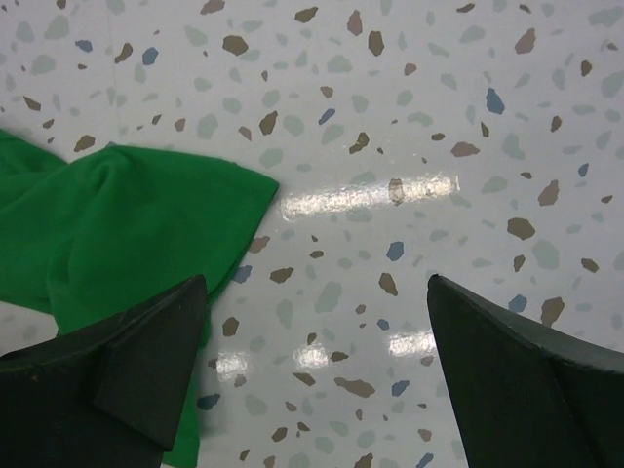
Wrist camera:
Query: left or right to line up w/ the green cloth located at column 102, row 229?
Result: left
